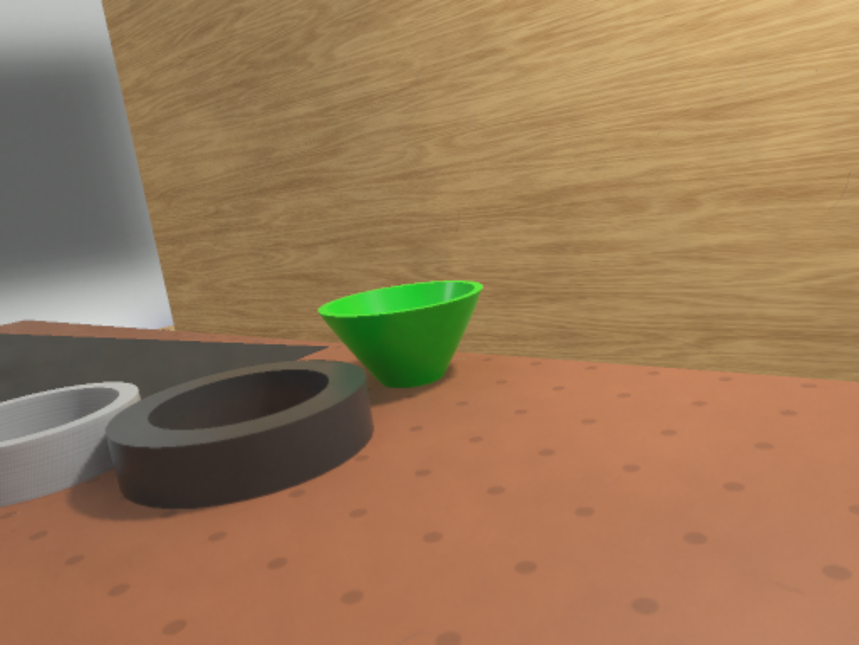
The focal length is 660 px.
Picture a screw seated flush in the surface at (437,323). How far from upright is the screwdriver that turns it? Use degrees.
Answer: 61°
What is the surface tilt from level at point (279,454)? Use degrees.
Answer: 90°
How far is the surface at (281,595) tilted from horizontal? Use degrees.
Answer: 0°
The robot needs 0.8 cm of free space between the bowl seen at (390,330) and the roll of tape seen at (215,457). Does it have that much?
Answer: yes
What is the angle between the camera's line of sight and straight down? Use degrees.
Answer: 78°
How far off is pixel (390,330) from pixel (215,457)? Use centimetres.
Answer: 10.9 cm
